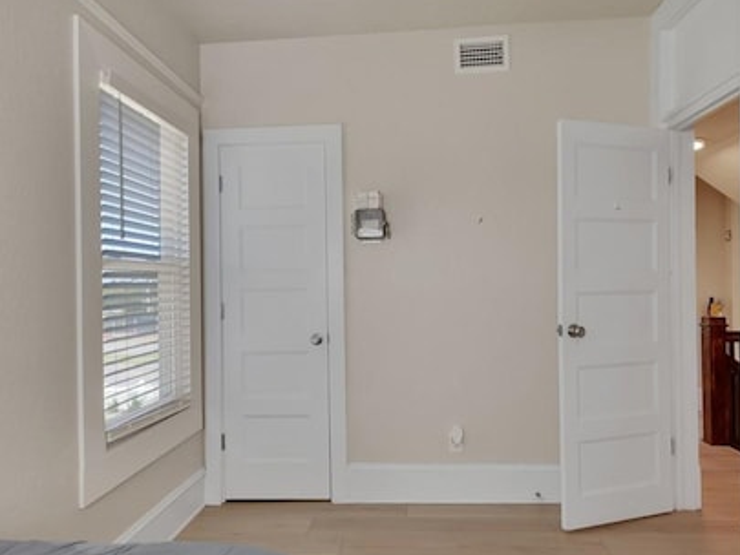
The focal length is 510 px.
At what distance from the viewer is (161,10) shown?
8.93 feet

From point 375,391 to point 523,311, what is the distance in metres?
0.98

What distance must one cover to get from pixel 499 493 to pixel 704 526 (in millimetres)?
1039

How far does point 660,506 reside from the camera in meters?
2.61

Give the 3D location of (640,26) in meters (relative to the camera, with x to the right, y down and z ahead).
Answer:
(1.53, -1.41, 2.88)

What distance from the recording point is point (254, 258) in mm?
3040

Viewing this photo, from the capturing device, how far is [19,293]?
5.57 feet

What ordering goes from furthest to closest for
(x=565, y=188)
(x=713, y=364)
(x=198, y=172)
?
(x=713, y=364), (x=198, y=172), (x=565, y=188)

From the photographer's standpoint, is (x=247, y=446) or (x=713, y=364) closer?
(x=247, y=446)

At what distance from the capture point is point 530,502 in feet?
9.19

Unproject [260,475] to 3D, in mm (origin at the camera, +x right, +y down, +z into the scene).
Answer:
(-642, 1178, 2971)

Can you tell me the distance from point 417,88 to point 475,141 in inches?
18.0

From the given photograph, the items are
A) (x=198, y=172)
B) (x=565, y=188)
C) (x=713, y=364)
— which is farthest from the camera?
(x=713, y=364)

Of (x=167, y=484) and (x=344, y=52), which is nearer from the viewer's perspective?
(x=167, y=484)

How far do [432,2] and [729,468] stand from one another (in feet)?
11.5

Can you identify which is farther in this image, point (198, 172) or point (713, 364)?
point (713, 364)

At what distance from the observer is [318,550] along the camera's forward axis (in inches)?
92.9

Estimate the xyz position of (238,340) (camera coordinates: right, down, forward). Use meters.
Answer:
(-0.77, 0.38, 3.02)

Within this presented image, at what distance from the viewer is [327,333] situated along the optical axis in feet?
9.76

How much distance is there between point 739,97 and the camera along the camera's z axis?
2.32 meters

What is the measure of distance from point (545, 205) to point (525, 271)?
392 millimetres

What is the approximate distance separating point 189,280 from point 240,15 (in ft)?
4.78

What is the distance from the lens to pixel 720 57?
230cm
